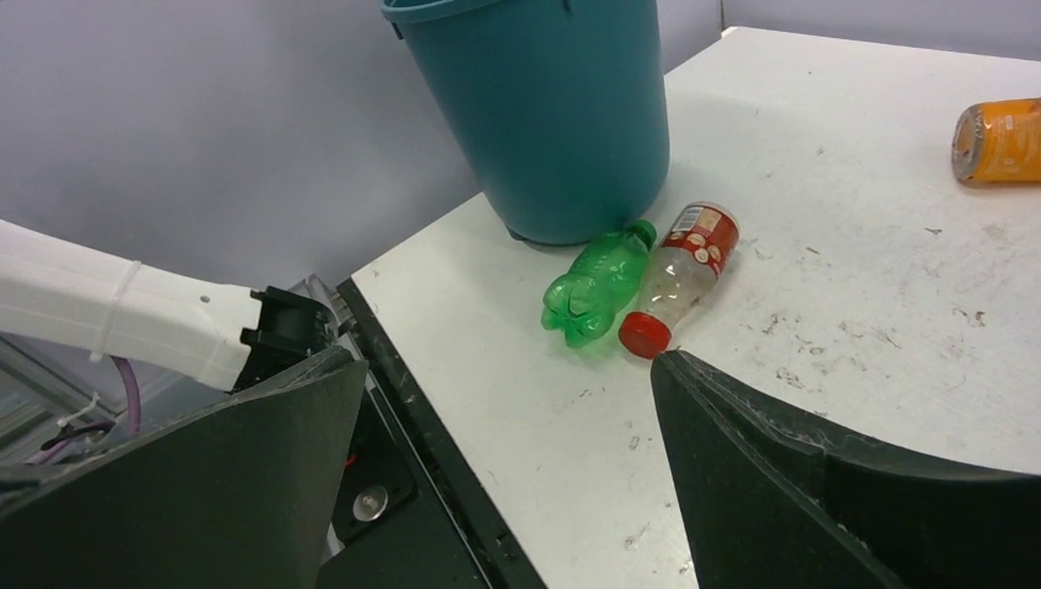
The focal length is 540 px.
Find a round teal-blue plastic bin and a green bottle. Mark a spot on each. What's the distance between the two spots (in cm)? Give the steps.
Round teal-blue plastic bin: pixel (540, 68), depth ≈ 40.0 cm
Green bottle: pixel (587, 295), depth ≈ 43.2 cm
Difference across the image ≈ 17.5 cm
Depth difference = 43.2 - 40.0 = 3.2 cm
Straight-line distance = sqrt(difference across the image^2 + depth difference^2) = sqrt(17.5^2 + 3.2^2) = 17.8 cm
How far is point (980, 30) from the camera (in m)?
0.577
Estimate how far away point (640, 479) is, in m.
0.371
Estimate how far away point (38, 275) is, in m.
0.312
